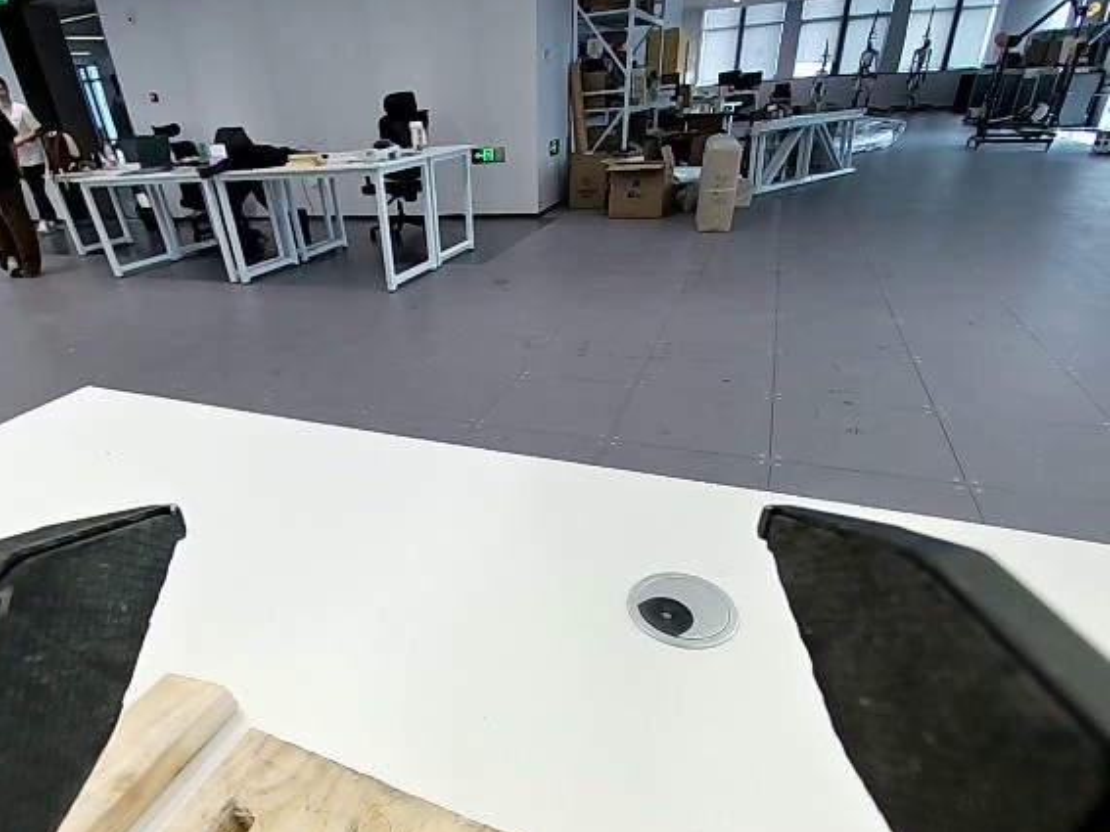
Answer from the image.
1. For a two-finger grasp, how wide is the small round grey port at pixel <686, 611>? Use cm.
5.6 centimeters
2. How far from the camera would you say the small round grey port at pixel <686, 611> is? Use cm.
32.6 centimeters
